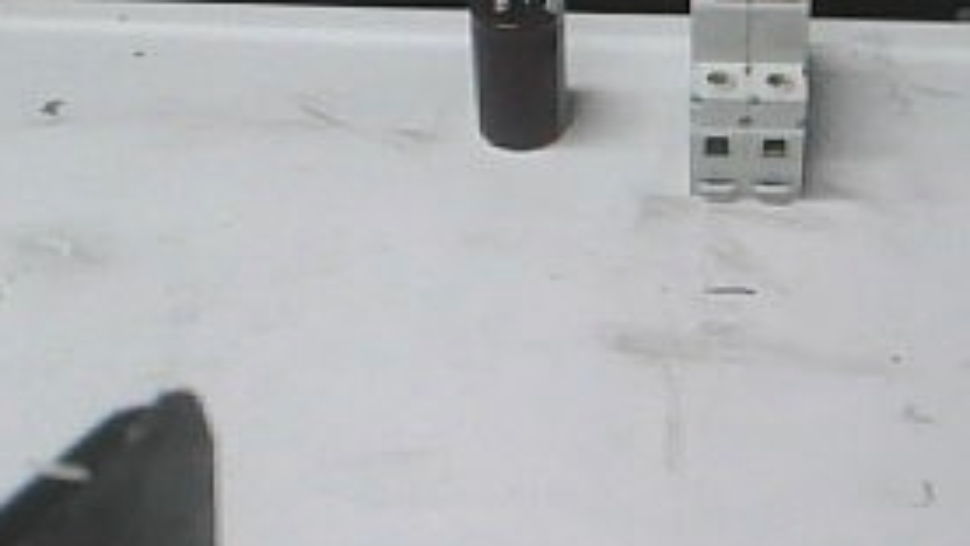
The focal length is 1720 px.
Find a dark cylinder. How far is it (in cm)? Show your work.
Location: (516, 8)
Edge pixels: (475, 64), (563, 61)
Size in the image = √((563 − 475)² + (64 − 61)²) = 88 px
Actual size ≈ 2.7 cm
Depth = focal length × actual size / size in the image = 1720 × 2.7 / 88 = 52.8 cm
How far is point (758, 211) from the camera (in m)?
0.535
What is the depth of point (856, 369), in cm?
48.6
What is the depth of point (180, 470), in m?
0.107
